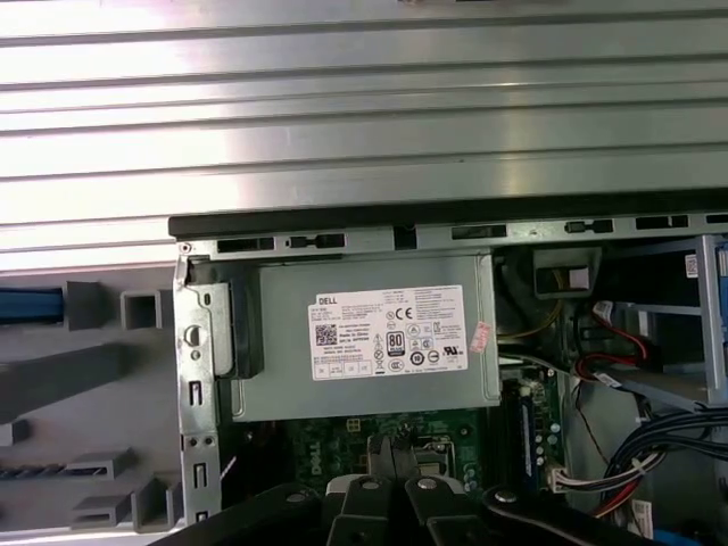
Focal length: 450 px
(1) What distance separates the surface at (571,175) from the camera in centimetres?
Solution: 38.6 cm
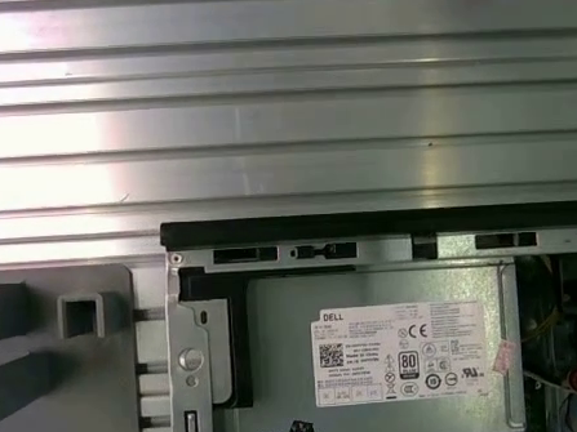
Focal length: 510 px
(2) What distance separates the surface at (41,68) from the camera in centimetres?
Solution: 38.0 cm
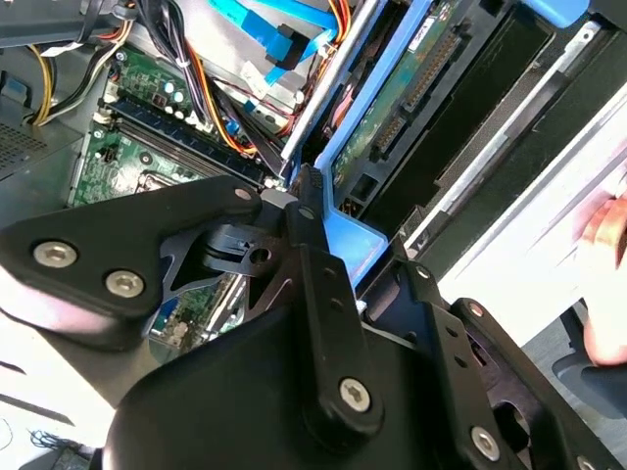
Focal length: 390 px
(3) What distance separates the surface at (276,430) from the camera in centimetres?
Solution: 6.0 cm
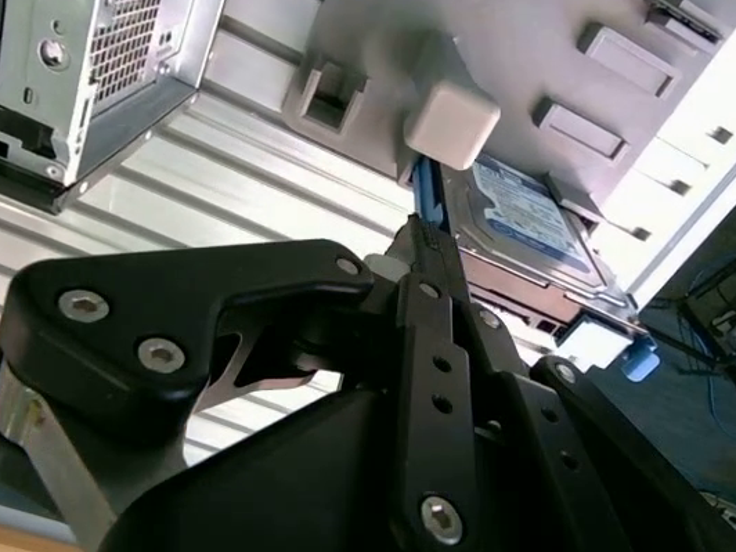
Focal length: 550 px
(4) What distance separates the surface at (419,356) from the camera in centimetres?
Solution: 9.5 cm
